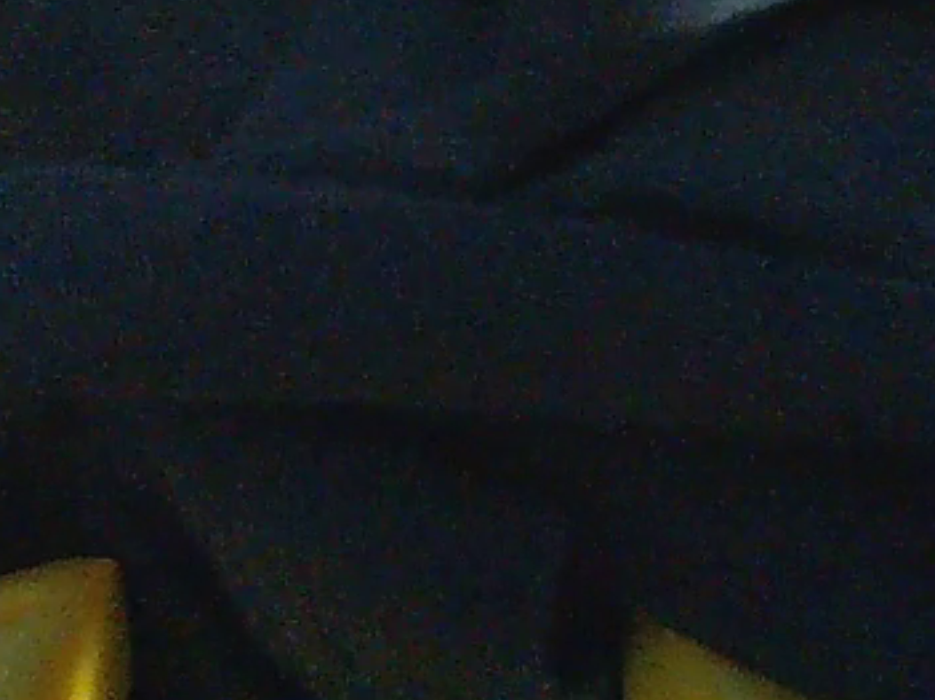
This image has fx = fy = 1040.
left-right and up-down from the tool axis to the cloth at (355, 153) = Left: 0.2 cm, up: 4.1 cm
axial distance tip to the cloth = 1.2 cm
